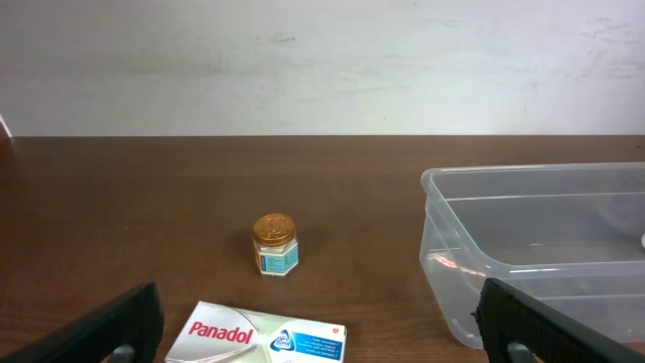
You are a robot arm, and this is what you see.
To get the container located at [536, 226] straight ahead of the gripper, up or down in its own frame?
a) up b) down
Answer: b
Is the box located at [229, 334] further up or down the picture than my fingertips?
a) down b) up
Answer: a
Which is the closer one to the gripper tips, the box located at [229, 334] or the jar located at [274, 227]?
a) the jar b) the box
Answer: b
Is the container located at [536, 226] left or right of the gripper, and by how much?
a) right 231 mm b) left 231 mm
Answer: a
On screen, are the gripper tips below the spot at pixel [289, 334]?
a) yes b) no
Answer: b
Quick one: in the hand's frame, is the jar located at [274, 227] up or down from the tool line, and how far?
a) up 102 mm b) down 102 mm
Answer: b
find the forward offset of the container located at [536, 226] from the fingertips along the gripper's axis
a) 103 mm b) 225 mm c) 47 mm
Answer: b
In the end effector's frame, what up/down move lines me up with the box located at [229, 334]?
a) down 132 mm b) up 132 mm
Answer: a
